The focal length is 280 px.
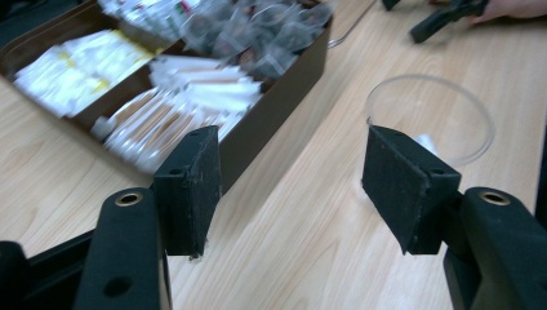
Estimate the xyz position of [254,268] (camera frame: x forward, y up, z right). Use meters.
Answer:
(0.209, -0.084, -0.014)

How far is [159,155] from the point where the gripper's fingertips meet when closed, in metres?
0.129

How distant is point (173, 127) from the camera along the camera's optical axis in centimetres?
21.8

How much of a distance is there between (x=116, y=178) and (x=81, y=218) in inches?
1.65

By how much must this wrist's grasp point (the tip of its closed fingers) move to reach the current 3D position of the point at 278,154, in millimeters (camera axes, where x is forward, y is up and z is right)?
(156, -4, -1)

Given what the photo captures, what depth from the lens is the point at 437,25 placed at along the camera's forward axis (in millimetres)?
330

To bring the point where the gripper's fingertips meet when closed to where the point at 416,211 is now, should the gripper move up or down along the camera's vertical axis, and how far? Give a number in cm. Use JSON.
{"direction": "down", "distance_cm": 2.1}

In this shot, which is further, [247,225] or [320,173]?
[320,173]

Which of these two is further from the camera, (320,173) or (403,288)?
(320,173)

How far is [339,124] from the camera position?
0.282 m

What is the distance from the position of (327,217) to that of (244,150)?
0.087 meters

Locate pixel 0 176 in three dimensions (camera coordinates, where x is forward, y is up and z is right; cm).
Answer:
(25.8, -1.9, -25.3)

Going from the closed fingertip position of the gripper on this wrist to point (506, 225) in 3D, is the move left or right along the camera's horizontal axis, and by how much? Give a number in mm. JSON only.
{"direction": "right", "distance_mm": 47}

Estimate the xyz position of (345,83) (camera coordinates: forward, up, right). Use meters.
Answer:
(0.316, 0.081, 0.081)

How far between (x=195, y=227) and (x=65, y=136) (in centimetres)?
28.0

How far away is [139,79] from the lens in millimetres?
262

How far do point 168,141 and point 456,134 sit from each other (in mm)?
264

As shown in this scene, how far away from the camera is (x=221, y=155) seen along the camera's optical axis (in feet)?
0.669

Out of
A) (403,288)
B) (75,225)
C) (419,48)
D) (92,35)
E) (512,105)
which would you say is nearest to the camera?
(403,288)

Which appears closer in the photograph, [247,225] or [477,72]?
[247,225]

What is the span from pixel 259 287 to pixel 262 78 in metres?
0.168

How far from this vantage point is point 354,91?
0.309 metres

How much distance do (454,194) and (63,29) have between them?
38.5cm

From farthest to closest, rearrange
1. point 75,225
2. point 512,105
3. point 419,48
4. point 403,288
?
1. point 419,48
2. point 512,105
3. point 75,225
4. point 403,288

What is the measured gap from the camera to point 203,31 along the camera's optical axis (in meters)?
0.269

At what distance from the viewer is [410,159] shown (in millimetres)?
84

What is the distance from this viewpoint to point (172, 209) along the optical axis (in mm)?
78
